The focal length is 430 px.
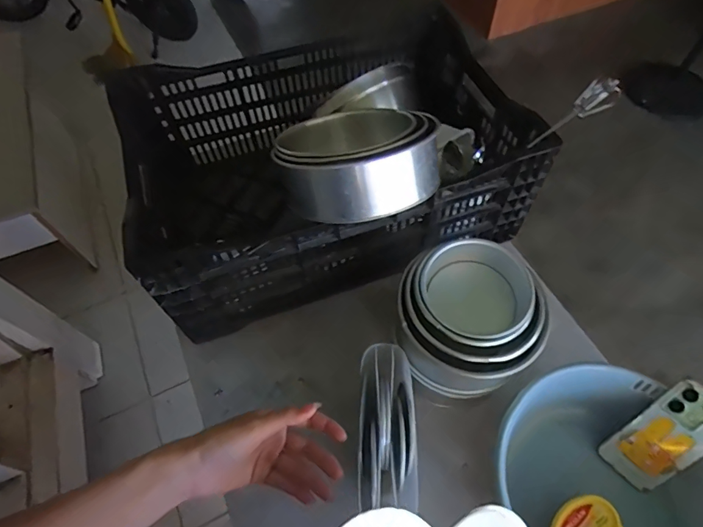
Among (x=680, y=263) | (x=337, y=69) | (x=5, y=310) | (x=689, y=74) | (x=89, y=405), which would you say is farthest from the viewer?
(x=689, y=74)

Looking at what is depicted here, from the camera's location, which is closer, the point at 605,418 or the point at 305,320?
the point at 605,418

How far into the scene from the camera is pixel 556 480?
23.29 inches

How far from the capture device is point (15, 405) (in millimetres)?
1072

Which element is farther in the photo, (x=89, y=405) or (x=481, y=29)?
(x=481, y=29)

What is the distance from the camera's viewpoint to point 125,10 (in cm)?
224.9

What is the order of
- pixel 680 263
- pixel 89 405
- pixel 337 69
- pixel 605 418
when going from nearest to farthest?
pixel 605 418
pixel 337 69
pixel 89 405
pixel 680 263

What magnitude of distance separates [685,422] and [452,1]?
7.593 feet

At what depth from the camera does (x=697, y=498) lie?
51.2 centimetres

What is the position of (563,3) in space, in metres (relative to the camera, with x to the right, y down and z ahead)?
(1.129, -1.380, 2.278)

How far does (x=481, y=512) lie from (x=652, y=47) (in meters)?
2.286

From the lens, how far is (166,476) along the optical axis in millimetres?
342

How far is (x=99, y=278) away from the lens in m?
1.540

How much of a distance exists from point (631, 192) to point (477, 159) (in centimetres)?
131.8

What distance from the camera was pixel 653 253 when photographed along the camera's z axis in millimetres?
1569

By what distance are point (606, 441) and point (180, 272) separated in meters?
0.609

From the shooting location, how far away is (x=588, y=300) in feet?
4.664

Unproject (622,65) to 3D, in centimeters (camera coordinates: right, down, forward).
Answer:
(122.3, -89.2, 192.3)

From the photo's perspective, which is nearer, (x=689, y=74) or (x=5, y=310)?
(x=5, y=310)

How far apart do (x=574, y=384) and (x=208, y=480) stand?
0.467 meters

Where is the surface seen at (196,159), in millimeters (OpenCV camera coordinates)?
(-317, -212, 901)

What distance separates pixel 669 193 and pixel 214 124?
162.6cm

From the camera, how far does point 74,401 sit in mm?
1284
